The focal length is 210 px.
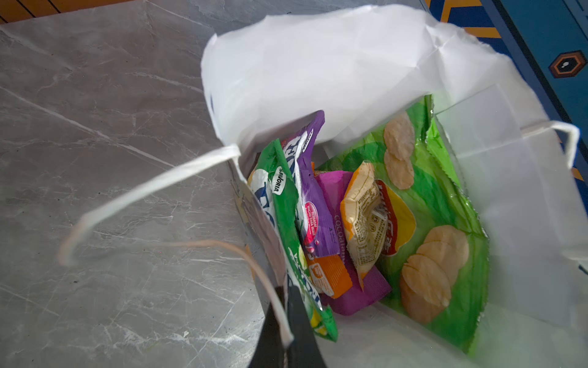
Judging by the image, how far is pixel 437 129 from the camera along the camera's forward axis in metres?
0.157

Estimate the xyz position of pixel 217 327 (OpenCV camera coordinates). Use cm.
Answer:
(-10.0, 19.7, 29.6)

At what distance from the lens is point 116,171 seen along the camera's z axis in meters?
0.307

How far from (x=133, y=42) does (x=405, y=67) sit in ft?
1.391

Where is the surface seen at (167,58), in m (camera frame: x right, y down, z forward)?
(-0.207, -0.195, 0.354)

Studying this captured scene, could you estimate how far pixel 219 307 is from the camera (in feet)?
0.987

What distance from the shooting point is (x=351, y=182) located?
206 millimetres

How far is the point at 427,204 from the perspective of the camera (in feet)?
0.574

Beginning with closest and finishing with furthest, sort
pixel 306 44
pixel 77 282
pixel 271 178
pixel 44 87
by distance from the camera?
pixel 306 44 < pixel 271 178 < pixel 77 282 < pixel 44 87

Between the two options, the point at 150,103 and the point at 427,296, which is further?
the point at 150,103

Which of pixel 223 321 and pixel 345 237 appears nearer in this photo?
pixel 345 237

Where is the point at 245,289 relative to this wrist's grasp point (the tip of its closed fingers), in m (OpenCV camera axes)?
(-0.064, 0.103, 0.217)

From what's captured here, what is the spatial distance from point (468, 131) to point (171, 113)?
378 mm

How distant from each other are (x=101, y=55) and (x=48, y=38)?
7.6cm

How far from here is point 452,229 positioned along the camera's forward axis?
0.160 m

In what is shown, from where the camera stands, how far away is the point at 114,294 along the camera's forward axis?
28.0 centimetres

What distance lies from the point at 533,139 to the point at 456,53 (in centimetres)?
6.1

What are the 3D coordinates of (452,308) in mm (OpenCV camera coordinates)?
(126, 92, 157)

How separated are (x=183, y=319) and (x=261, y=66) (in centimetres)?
32.8

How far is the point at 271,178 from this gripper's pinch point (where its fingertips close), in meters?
0.077

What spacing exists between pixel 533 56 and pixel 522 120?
0.542 meters

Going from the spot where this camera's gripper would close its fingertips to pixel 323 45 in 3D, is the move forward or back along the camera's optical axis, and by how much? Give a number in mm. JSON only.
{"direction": "forward", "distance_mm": 17}

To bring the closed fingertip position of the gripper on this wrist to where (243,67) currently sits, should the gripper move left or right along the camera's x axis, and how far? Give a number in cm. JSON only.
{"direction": "left", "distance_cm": 2.1}

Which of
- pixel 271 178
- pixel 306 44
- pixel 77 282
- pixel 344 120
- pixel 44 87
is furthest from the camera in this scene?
pixel 44 87

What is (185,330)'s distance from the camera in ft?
0.945

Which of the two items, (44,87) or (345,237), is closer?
(345,237)

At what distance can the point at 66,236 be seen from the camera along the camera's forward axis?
0.281 m
